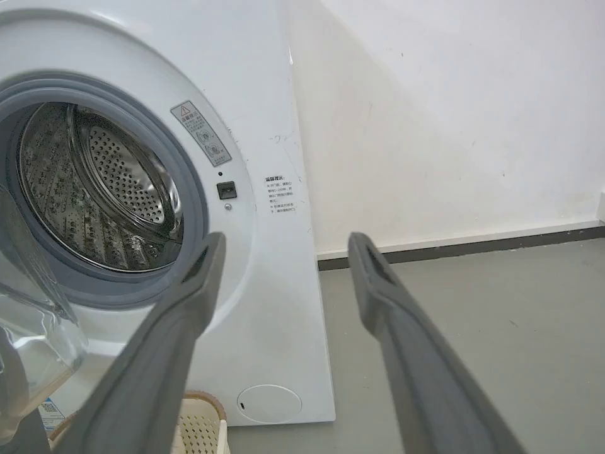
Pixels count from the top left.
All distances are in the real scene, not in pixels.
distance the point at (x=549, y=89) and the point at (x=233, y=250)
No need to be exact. 876 millimeters
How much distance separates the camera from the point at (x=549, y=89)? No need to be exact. 781 millimeters
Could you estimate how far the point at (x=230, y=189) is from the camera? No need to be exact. 382 millimeters
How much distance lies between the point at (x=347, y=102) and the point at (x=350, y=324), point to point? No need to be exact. 567 millimeters
